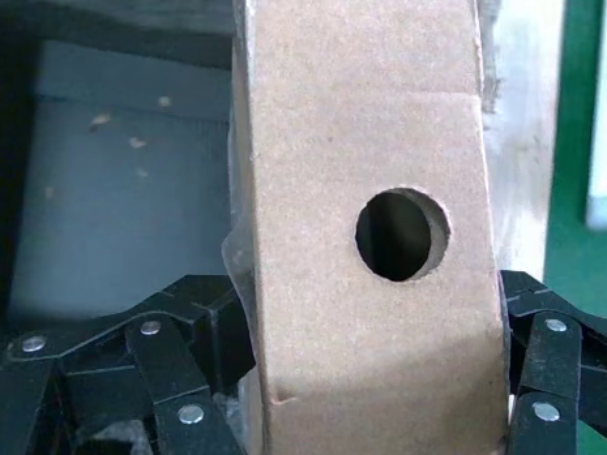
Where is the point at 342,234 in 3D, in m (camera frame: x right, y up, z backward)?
(0.008, -0.001, -0.113)

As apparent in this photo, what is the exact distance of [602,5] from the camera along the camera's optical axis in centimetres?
44.0

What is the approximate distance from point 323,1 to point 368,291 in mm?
59

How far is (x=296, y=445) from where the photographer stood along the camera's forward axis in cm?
10.9

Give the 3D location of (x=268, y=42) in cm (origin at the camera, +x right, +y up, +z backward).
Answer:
(-0.7, 3.7, -11.3)

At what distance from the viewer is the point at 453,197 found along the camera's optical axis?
0.117m

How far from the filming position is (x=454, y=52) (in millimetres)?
118

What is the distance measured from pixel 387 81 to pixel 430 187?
0.023 metres

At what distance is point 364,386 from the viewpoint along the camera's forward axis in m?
0.112

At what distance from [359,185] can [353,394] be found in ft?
0.135

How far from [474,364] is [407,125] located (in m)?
0.051

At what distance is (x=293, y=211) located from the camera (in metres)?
0.111

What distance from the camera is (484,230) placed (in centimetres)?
11.7

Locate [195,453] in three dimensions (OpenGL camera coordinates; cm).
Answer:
(-1.5, -3.2, -8.2)

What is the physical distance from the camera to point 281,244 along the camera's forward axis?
111 millimetres

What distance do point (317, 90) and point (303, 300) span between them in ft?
0.137

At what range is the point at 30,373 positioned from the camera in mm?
98

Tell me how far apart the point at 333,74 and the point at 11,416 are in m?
0.083
